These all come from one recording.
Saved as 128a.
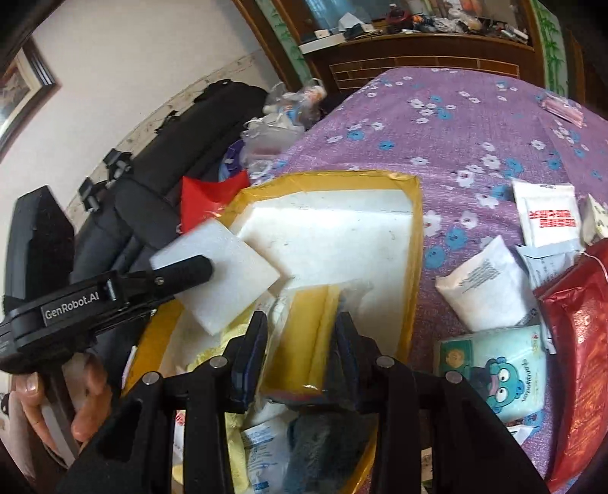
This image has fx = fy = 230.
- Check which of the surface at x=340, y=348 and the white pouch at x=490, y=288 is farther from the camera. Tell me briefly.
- The white pouch at x=490, y=288 is further.
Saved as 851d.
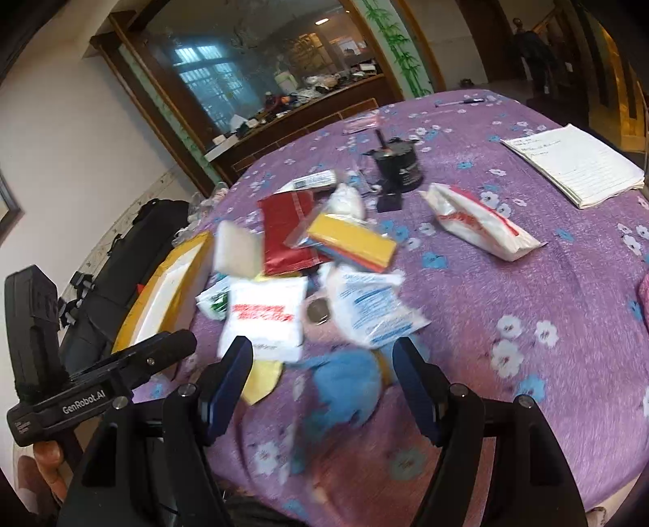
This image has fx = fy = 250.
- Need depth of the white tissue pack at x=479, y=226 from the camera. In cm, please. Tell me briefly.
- 16.7 cm from the camera.
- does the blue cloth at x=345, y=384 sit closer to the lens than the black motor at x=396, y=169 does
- yep
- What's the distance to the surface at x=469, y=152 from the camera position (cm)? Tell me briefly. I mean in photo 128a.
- 19.7 cm.
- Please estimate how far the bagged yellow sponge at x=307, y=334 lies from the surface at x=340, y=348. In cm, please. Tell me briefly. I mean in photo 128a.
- Looks like 2.3 cm.
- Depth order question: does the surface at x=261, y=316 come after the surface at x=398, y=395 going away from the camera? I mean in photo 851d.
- yep
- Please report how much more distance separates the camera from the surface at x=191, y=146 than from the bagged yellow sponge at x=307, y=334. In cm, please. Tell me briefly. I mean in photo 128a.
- Around 79.9 cm deeper.
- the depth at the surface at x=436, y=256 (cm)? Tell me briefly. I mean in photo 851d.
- Close to 20.5 cm.
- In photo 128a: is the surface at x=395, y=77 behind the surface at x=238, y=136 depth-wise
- nope
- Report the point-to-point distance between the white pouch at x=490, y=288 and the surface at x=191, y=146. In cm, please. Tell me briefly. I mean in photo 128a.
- Best guess: 115.1 cm.
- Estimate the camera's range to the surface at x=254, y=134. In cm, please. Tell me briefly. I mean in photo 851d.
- The camera is 126.3 cm from the surface at x=254, y=134.
